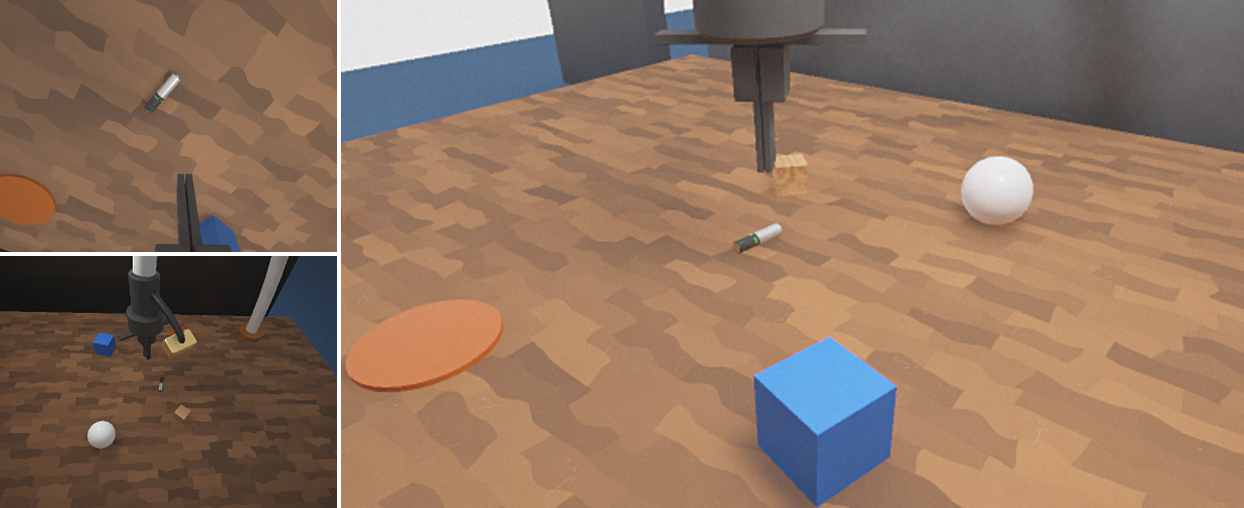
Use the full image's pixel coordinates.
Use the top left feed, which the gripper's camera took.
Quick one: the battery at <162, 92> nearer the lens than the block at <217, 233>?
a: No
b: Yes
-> b
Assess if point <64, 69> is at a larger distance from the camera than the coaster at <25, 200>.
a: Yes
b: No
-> b
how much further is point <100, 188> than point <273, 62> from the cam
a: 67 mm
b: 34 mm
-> a
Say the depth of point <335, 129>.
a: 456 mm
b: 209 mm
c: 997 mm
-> b
